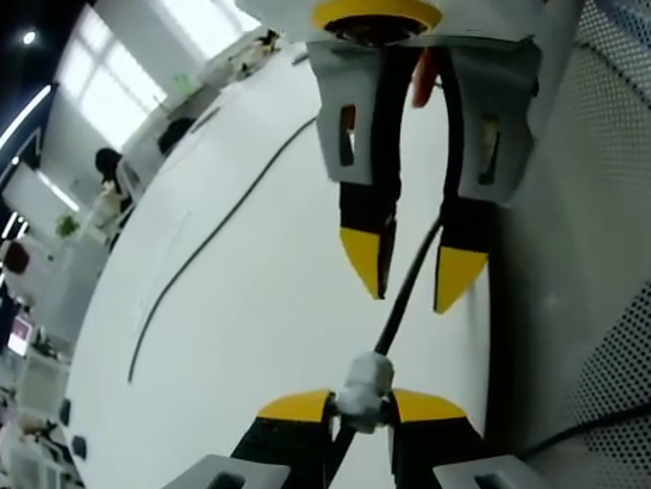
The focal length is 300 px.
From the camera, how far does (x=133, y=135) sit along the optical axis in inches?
113.34

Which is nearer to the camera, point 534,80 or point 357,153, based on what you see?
point 534,80

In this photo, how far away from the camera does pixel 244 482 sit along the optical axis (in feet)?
0.161

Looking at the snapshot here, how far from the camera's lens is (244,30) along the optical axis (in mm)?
1851

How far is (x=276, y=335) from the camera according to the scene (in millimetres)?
295

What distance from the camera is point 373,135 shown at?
0.359 feet

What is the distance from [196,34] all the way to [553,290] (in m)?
2.827

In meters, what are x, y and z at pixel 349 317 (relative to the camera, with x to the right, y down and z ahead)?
(0.021, 0.066, 0.263)

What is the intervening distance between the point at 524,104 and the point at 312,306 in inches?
10.11

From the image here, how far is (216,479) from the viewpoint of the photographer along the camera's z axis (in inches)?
1.85

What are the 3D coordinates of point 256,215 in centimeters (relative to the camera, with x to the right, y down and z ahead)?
(-10.5, -4.5, 44.2)

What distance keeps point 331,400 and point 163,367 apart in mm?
386

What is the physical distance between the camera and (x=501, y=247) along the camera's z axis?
222 millimetres

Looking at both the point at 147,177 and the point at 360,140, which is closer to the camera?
the point at 360,140

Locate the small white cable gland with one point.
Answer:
[363, 384]

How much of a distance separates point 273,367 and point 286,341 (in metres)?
0.030

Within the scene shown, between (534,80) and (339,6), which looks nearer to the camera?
(339,6)

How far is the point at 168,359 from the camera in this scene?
376 millimetres
